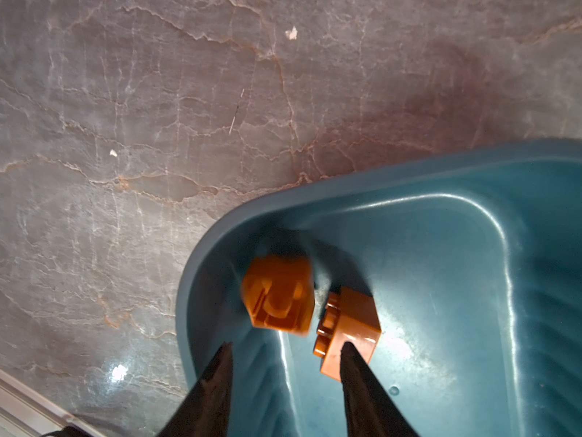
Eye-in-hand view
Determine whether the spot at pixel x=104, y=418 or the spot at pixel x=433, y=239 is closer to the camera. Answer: the spot at pixel x=433, y=239
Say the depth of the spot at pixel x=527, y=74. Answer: 11.7 centimetres
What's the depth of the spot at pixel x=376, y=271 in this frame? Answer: 13.9 centimetres
